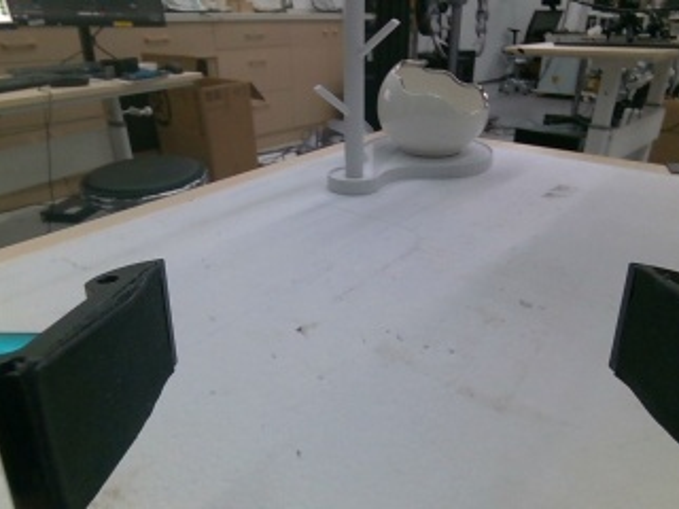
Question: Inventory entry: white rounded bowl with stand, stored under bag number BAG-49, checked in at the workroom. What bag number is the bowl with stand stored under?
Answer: BAG-49

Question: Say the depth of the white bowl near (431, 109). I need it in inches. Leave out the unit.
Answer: 20.3

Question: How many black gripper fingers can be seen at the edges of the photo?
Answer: There are two black gripper fingers.

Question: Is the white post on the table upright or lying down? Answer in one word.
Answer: Upright

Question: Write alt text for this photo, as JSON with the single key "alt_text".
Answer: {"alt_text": "A white tabletop seen between two black gripper fingers, with a rounded white bowl and a branched stand at the far side and a cluttered workroom behind."}

